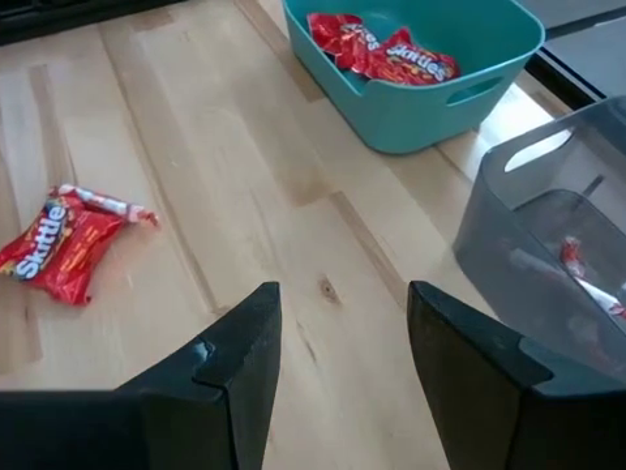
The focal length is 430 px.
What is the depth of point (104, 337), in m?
0.256
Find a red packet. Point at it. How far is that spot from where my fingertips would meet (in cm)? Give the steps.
Where the fingertips would meet: pixel (355, 306), depth ≈ 10.9 cm
Red packet: pixel (51, 259), depth ≈ 26.6 cm
Forward = object depth − fingertip depth = 26.6 − 10.9 = 15.7 cm
Right of the fingertips ≈ -17.6 cm
Down from the fingertips ≈ -0.2 cm
Straight-line distance = √(forward² + right² + down²) = √(15.7² + (-17.6)² + (-0.2)²) = 23.6 cm
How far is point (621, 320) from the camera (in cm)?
26.6
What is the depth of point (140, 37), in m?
0.416
